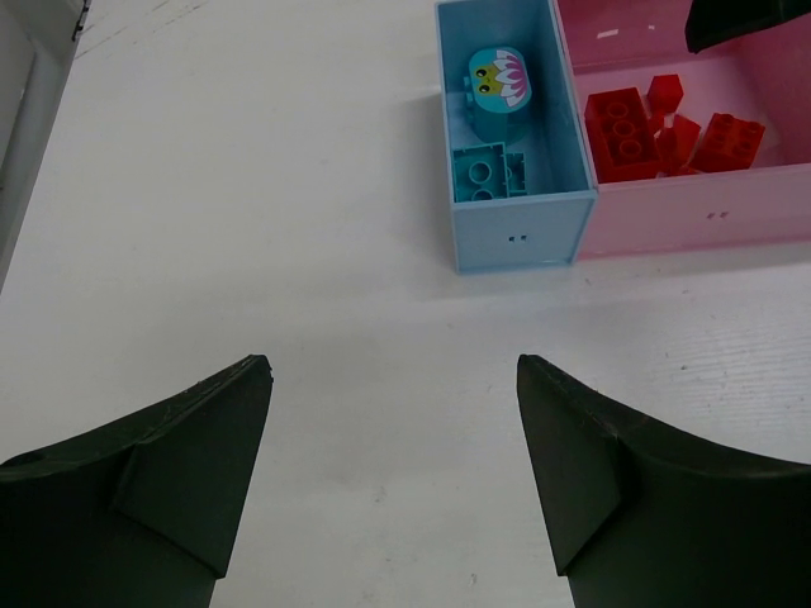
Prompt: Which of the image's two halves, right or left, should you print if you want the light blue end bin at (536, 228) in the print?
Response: right

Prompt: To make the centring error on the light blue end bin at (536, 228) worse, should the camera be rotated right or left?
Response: left

